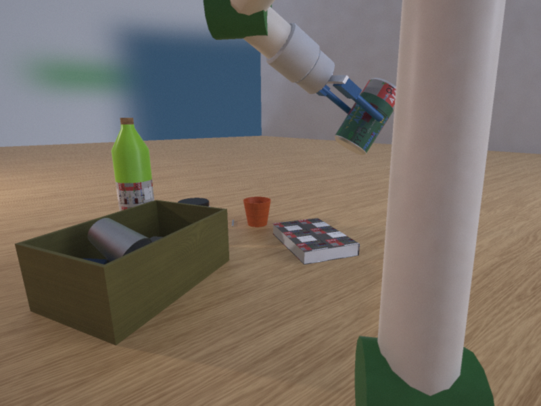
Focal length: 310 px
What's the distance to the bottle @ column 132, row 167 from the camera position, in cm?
76.5
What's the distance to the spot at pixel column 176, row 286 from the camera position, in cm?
54.4
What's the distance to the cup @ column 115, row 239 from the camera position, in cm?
52.0
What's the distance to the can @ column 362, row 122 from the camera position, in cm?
53.6
